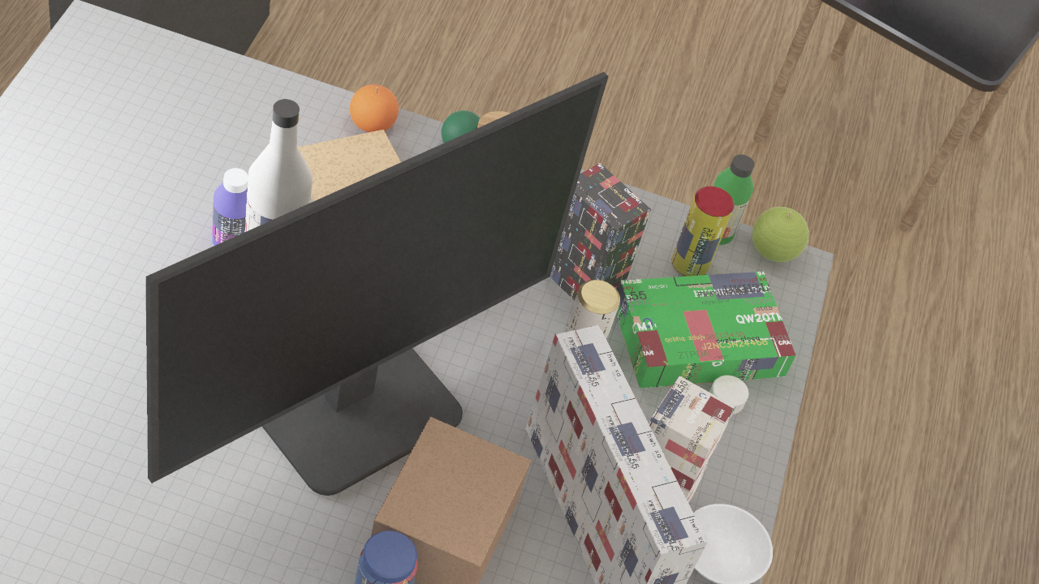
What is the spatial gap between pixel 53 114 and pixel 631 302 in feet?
2.69

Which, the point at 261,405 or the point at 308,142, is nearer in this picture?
the point at 261,405

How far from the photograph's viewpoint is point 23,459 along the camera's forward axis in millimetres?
1847

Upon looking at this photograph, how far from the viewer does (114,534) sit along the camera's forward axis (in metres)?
1.81

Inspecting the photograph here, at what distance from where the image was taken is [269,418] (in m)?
1.83

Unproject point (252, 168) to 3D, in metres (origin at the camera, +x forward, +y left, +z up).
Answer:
(1.922, 0.317, 0.147)

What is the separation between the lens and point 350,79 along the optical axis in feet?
11.65

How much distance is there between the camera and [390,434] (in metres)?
1.94

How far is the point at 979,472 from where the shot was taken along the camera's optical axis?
316.8cm

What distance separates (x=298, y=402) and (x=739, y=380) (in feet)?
1.90

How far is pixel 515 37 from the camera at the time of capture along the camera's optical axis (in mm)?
3728

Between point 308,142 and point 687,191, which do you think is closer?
point 308,142

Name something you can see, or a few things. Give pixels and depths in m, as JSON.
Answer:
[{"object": "can", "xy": [702, 231], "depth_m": 2.118}, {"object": "cylinder", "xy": [730, 391], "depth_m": 2.055}]

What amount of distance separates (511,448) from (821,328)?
4.930 ft

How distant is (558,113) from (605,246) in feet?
1.01

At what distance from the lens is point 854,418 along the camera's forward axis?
319.9cm

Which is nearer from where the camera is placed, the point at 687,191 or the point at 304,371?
the point at 304,371

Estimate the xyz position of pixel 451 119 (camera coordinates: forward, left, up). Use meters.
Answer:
(2.227, 0.093, 0.237)
